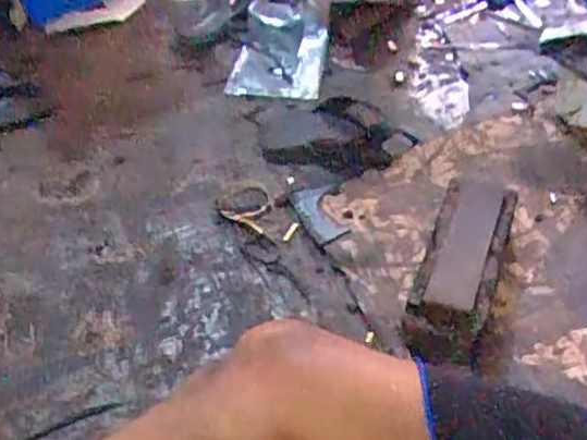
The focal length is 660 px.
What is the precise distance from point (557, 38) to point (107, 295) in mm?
670

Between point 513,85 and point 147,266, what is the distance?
59.5 cm

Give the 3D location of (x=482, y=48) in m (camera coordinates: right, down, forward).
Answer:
(0.310, -0.280, 1.078)

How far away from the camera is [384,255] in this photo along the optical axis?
793 millimetres

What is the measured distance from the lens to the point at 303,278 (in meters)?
0.767

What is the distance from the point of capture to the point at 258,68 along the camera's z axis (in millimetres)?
1049

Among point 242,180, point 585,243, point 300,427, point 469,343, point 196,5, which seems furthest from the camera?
point 196,5

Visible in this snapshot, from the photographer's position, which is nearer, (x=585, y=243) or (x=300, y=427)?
(x=300, y=427)

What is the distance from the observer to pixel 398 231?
2.653 ft

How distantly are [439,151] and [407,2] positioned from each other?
41.9 cm

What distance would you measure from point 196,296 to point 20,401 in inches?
8.48

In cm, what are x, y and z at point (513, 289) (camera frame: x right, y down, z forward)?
(24.1, 7.6, 72.2)

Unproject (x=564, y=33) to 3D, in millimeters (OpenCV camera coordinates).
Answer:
(368, -254, 898)

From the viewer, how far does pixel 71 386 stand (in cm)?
69.8

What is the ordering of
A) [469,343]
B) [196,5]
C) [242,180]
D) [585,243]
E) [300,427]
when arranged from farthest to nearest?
[196,5], [242,180], [585,243], [469,343], [300,427]

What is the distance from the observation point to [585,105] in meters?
0.839

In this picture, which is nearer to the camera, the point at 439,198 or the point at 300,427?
the point at 300,427

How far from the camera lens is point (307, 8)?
1.164 meters

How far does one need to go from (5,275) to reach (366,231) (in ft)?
1.399

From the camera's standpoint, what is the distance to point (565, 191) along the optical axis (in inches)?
32.89

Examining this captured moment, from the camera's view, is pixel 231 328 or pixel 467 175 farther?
pixel 467 175

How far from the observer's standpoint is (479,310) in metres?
0.685

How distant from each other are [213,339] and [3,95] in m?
0.366
